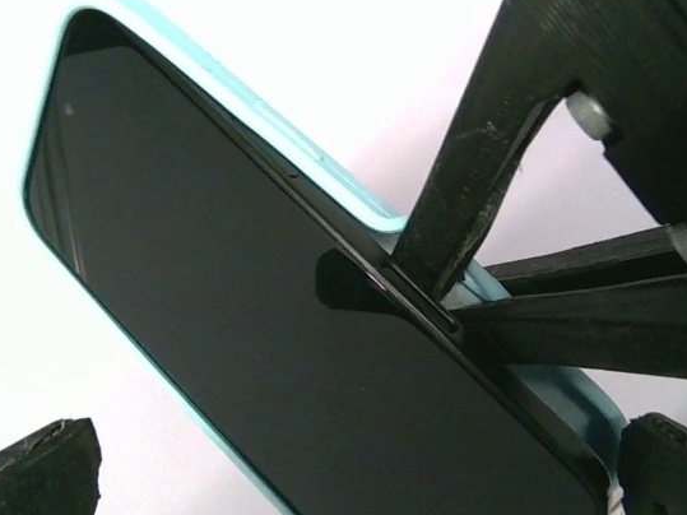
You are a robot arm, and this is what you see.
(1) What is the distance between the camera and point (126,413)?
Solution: About 35.6 cm from the camera.
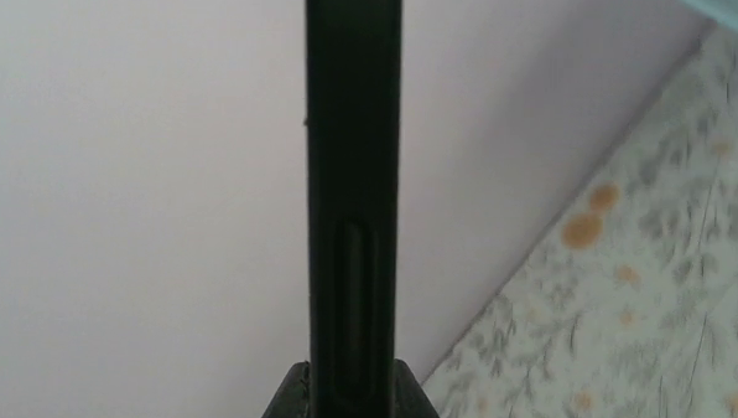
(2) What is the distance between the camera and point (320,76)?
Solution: About 5.3 cm from the camera.
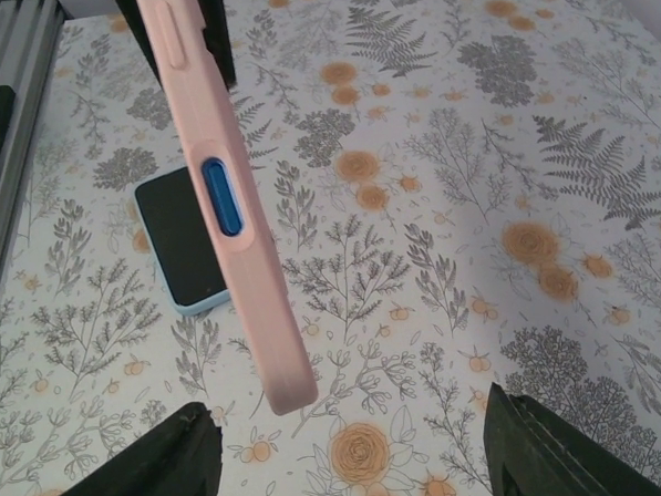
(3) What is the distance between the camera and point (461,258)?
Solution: About 39.0 cm from the camera.
